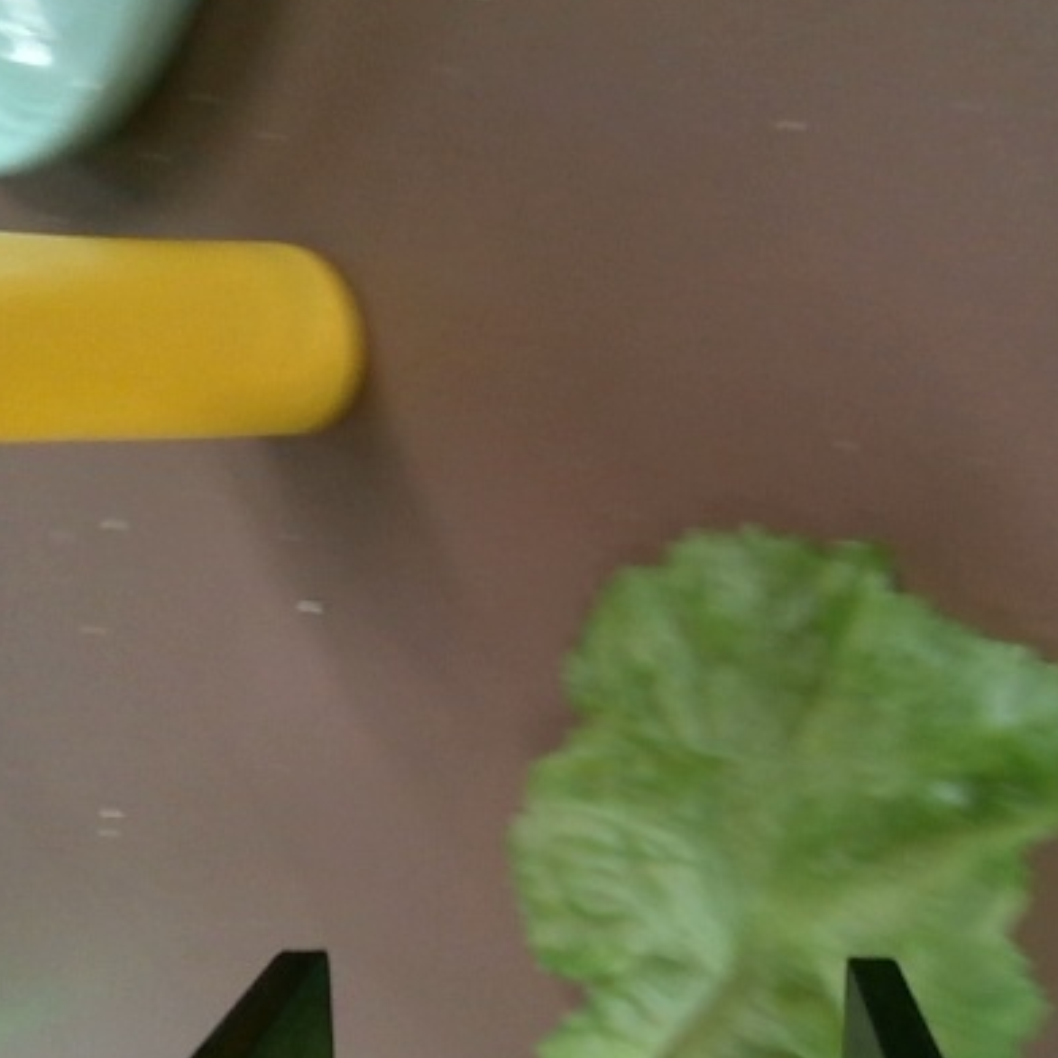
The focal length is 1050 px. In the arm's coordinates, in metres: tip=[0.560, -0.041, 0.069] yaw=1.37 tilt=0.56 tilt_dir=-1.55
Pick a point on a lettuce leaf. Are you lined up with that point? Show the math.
Lettuce leaf: at (805, 777)
Going straight down, the gripper lands at: (767, 842)
Error right in the picture ≈ 0.008 m
Error up in the picture ≈ 0.016 m
Picture right, in the arm's axes = (cos(yaw), sin(yaw)) = (cos(1.37), sin(1.37)) = (0.199, 0.980)
Picture up, in the arm's axes = (-sin(yaw), cos(yaw)) = (-0.980, 0.199)
Move = error right · picture right + error up · picture up = 0.008 · (0.199, 0.980) + 0.016 · (-0.980, 0.199) = (-0.014, 0.011) m
Target = tip + move = (0.560, -0.041) + (-0.014, 0.011) = (0.546, -0.030) m
Distance to move = √((-0.014)² + 0.011²) = 0.018 m
Lined up (within 0.02 m)? 0.018 < 0.02, so yes
